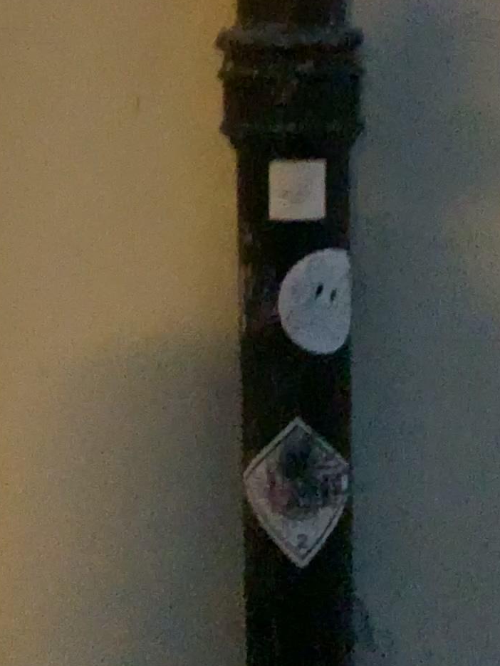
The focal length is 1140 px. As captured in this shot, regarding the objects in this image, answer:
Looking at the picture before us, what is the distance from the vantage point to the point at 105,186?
1.07 m

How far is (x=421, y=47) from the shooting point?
101 cm

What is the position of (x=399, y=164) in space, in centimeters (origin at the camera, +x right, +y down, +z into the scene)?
(14, -16, 105)

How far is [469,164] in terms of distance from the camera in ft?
3.38

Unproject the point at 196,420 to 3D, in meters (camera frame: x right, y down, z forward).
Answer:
(-0.05, 0.08, 1.13)

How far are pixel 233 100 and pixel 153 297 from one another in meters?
0.22

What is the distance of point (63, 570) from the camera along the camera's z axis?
1185 mm

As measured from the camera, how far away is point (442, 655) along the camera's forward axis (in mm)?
1173

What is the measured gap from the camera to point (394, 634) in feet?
3.87

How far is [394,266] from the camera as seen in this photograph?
1.07 m

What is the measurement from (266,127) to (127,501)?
420 mm

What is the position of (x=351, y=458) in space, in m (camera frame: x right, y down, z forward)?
(0.10, 0.12, 1.13)

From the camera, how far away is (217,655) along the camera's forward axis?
1188 mm

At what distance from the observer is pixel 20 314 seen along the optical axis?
1.12m
